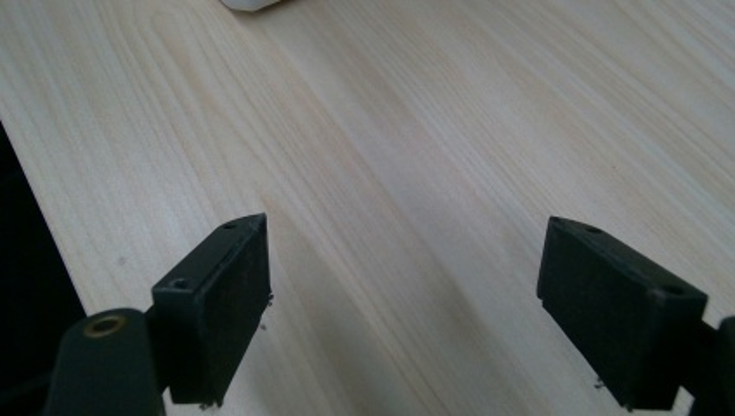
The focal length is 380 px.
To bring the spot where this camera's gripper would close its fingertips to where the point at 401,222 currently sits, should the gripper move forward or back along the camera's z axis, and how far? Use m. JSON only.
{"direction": "forward", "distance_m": 0.027}

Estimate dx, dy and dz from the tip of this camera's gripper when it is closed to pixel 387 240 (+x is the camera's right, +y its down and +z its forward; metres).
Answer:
(-0.001, 0.005, 0.024)

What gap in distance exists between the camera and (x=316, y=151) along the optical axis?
14.7cm

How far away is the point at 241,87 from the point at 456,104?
0.090 m

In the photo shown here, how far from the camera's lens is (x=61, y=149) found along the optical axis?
14.3cm

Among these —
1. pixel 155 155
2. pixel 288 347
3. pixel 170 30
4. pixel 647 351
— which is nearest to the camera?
pixel 647 351

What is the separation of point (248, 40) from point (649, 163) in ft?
0.574

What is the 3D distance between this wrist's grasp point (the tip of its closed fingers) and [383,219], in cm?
2.7

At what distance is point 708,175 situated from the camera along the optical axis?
0.491ft

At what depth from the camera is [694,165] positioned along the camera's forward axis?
15.1 centimetres

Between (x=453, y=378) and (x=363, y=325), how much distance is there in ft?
0.110

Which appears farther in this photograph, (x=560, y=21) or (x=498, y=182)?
(x=560, y=21)

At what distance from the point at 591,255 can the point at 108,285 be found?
0.473 ft

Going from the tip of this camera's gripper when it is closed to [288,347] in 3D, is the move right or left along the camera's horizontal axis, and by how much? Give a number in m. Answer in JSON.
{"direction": "left", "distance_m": 0.034}

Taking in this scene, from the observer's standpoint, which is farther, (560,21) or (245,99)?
(560,21)

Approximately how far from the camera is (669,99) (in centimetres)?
16.2

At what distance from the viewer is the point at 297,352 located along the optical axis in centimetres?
12.2

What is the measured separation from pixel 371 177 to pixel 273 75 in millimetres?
62

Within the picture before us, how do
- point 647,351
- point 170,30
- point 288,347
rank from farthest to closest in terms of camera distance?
point 170,30
point 288,347
point 647,351

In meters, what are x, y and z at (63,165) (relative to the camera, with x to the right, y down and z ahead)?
(-0.114, -0.016, 0.141)

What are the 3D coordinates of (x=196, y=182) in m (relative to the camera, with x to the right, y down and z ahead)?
(-0.064, -0.009, 0.141)

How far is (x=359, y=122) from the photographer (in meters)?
0.153

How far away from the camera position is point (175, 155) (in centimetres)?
14.4

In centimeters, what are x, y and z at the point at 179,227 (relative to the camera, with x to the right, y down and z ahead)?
(-6.7, 0.7, 13.5)

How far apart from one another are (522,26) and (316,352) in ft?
0.543

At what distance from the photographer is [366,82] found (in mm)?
159
